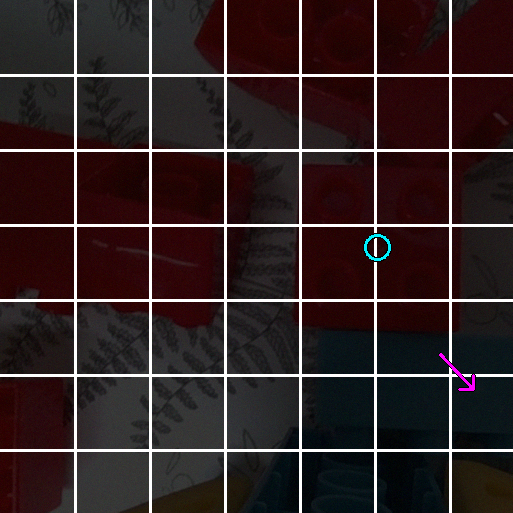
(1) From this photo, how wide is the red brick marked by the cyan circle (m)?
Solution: 0.031
